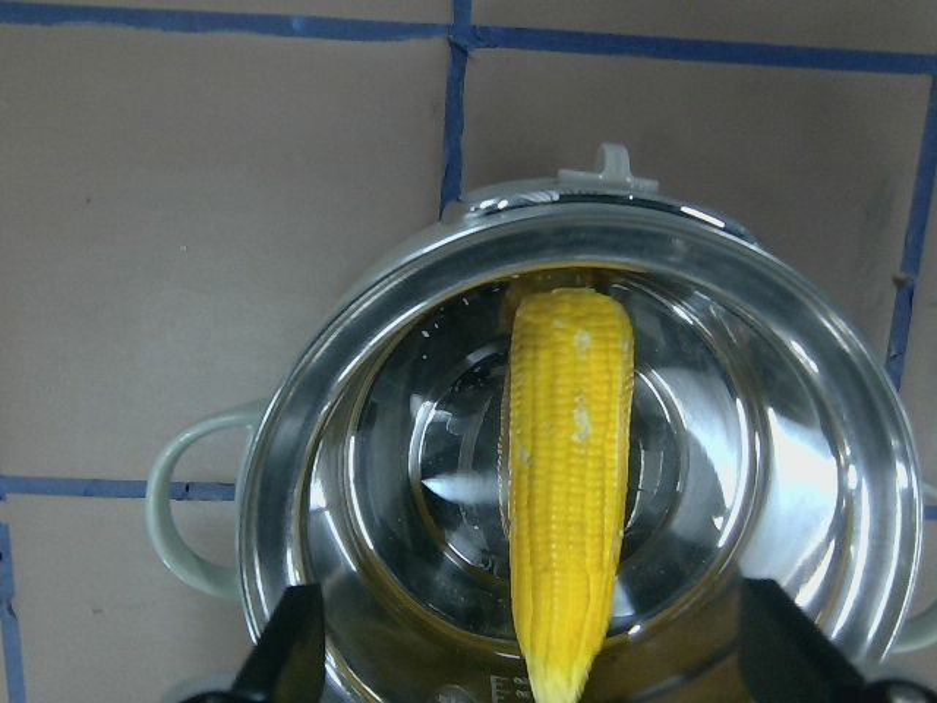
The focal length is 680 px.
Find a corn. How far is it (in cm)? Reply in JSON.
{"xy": [571, 381], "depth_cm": 26.3}
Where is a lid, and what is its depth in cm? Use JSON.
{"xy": [776, 472], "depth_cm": 28.6}
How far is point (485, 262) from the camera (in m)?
0.222
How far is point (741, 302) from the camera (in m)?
0.229
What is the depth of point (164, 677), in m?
0.392
